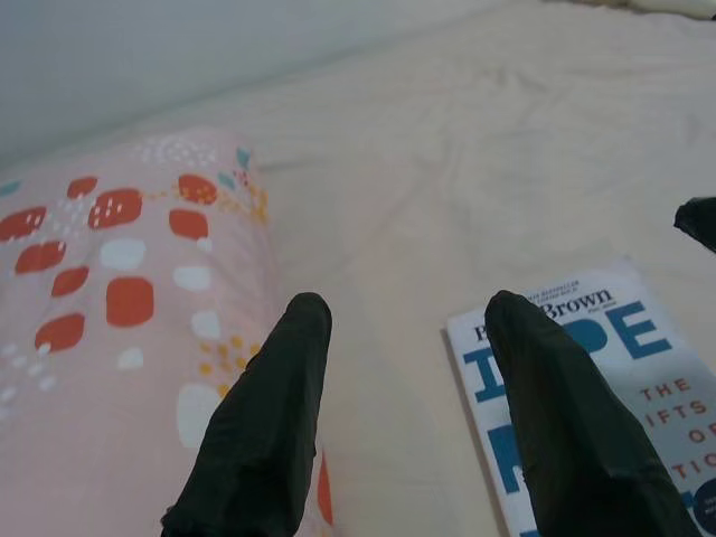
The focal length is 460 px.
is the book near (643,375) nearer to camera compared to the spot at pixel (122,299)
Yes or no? no
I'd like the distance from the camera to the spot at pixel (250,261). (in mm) ~313 mm
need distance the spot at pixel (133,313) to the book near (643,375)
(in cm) ~30.5 cm
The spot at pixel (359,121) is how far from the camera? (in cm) ~64.5 cm
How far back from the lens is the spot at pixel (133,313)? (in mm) ~234 mm
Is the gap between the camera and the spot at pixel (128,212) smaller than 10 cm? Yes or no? no
